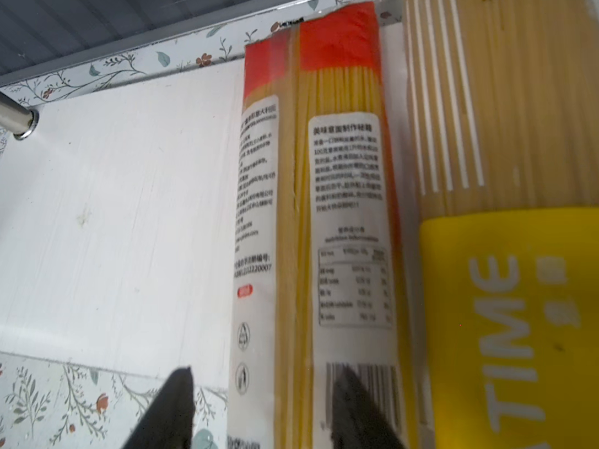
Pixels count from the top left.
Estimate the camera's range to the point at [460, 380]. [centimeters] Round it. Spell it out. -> fourteen centimetres
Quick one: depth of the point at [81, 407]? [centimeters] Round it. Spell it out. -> twenty-nine centimetres
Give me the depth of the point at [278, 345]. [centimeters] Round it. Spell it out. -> fifteen centimetres
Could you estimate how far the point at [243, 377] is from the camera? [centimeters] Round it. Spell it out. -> sixteen centimetres
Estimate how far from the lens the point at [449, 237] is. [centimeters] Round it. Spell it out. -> fifteen centimetres
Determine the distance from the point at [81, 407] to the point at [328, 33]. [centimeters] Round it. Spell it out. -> thirty-one centimetres
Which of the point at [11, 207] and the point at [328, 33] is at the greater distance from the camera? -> the point at [11, 207]
